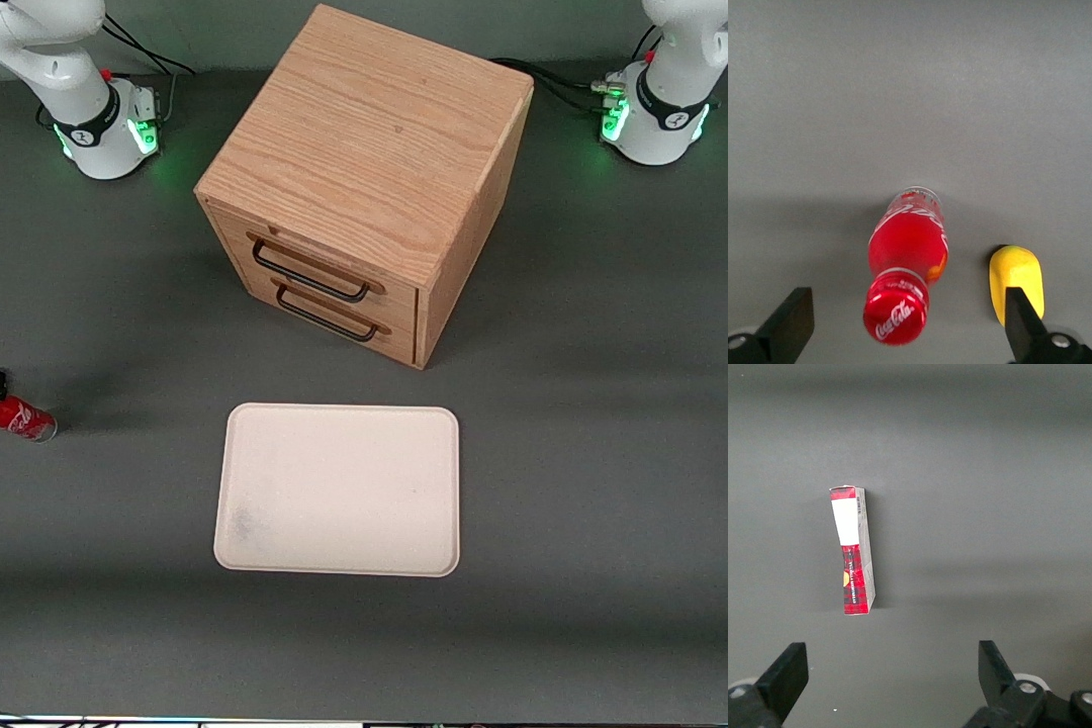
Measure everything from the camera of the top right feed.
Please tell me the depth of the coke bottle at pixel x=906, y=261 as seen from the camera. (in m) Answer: Estimated at 0.156 m.
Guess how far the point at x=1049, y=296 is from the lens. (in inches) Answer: Looks like 12.6 in.
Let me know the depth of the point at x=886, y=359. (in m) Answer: Maybe 0.338 m.
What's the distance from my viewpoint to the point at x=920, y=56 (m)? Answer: I'd estimate 0.294 m.
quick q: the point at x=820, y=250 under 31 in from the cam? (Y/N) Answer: Y
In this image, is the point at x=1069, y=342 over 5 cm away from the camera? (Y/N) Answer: Y
